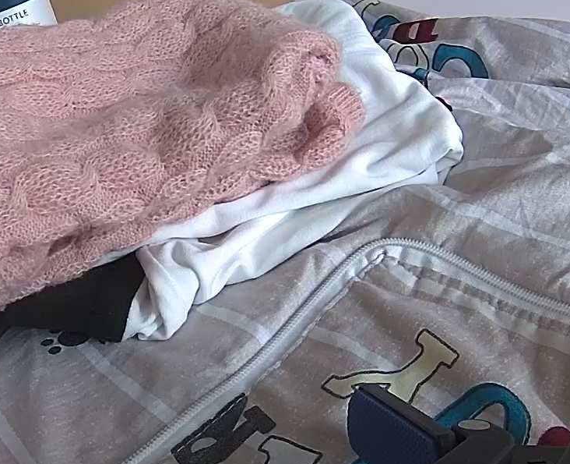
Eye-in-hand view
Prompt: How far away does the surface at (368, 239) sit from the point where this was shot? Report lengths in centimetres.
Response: Estimated at 23.2 cm.

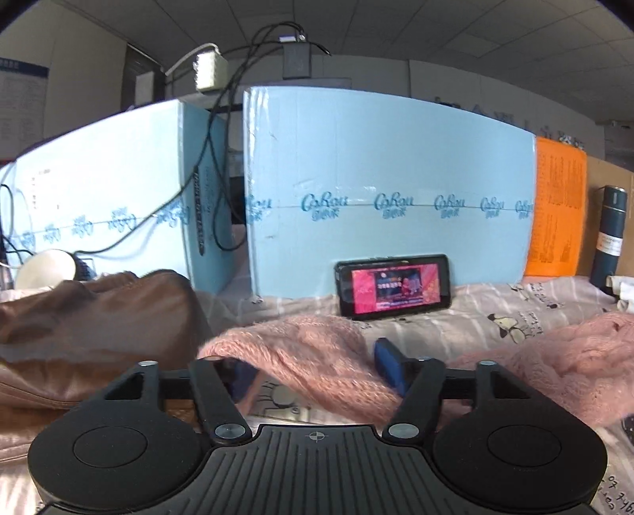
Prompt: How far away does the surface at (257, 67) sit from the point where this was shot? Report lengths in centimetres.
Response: Estimated at 324.6 cm.

